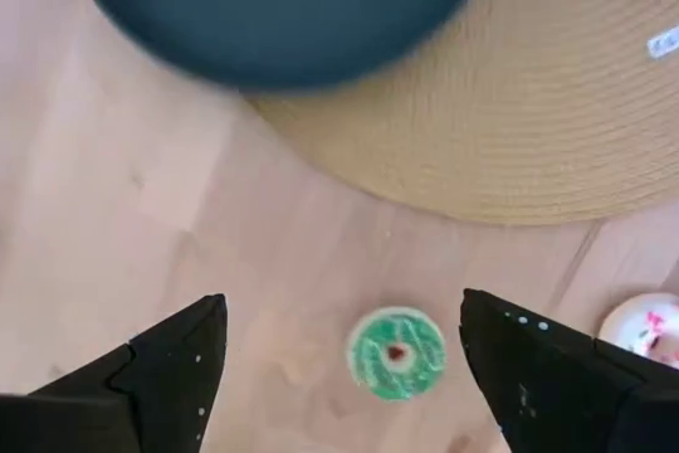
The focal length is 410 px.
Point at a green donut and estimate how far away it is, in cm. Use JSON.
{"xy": [395, 344], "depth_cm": 20.4}
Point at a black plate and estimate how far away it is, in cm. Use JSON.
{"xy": [255, 44], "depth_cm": 18.6}
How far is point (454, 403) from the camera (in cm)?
22.1
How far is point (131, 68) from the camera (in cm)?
20.1
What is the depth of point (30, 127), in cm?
20.7
